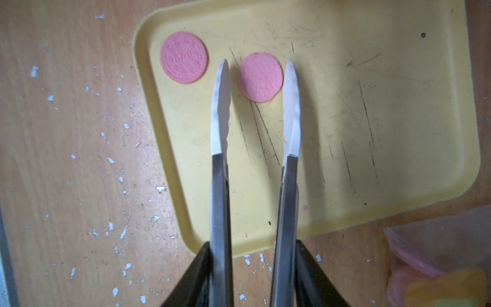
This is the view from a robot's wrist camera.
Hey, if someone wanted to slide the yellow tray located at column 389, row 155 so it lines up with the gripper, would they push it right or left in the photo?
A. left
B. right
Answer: A.
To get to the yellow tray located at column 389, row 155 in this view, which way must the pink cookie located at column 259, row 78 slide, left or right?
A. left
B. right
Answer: B.
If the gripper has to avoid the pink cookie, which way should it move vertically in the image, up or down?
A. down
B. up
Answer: A.
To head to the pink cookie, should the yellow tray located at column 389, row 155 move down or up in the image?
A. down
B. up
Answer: B.
